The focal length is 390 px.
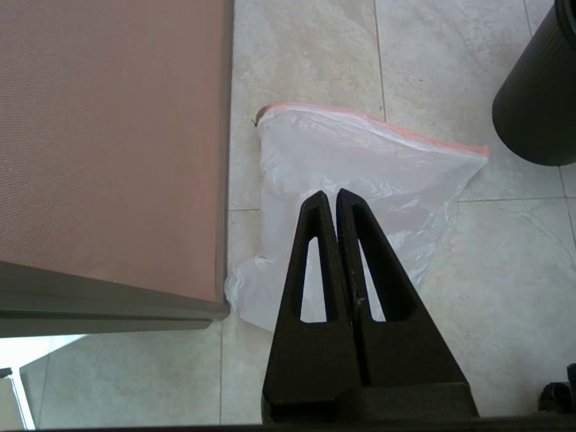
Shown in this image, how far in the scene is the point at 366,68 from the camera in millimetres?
797

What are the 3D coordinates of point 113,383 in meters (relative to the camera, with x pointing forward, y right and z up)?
(0.671, -0.298, -0.285)

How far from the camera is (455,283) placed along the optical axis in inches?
25.81

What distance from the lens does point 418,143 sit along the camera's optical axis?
26.21 inches

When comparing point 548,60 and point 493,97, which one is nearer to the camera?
point 548,60

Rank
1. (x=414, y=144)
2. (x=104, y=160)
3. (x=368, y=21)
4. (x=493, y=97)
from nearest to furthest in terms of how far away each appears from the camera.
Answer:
(x=104, y=160)
(x=414, y=144)
(x=493, y=97)
(x=368, y=21)

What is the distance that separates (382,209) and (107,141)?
39.0 centimetres

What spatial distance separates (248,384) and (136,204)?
0.414 m

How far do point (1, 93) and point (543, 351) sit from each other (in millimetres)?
747

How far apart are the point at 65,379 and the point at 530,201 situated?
86.9 cm

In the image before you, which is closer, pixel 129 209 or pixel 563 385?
pixel 129 209

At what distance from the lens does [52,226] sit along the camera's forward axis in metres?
0.250

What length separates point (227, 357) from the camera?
665 mm

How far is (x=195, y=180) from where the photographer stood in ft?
1.772

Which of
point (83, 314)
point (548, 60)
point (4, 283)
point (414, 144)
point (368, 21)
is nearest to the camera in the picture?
point (4, 283)

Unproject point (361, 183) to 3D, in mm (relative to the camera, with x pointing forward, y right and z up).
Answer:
(566, 105, 47)

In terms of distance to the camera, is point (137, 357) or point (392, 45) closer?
point (137, 357)

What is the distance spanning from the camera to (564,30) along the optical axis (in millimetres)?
464

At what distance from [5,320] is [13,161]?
0.292 ft

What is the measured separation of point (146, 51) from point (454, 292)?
1.878 feet

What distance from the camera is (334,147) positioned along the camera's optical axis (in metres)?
0.634

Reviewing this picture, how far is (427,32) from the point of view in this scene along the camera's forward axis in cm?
81.5

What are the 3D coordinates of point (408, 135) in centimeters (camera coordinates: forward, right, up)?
(67.3, 20.7, 13.8)
